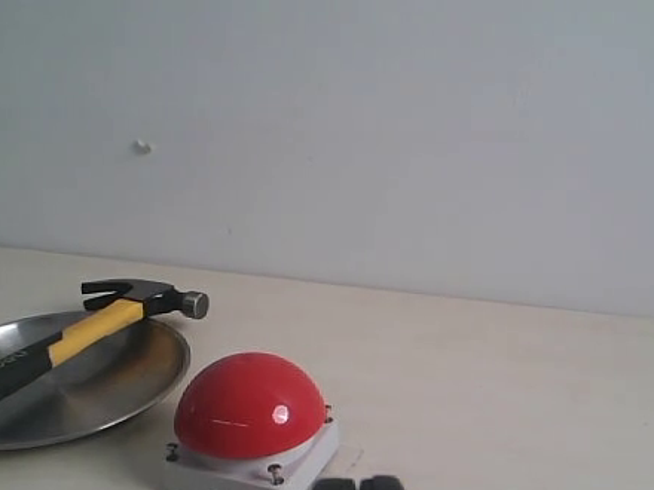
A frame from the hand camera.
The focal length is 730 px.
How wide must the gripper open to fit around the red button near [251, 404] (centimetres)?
8.8 cm
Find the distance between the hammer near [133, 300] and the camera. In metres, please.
0.604 m
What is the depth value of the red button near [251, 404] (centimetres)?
42.0 cm
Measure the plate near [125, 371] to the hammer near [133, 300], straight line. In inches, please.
2.4 in
